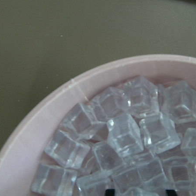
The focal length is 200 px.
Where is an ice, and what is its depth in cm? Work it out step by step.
Location: (123, 135)
Endpoints: (118, 116), (128, 155)
Apparent span = sqrt((128 - 118)^2 + (155 - 116)^2) = 40 px
True span: about 3.2 cm
Distance = focal length * true span / apparent span = 200 * 3.2 / 40 = 16.0 cm
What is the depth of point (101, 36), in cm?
21.1
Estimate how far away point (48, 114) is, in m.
0.118
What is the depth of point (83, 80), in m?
0.109
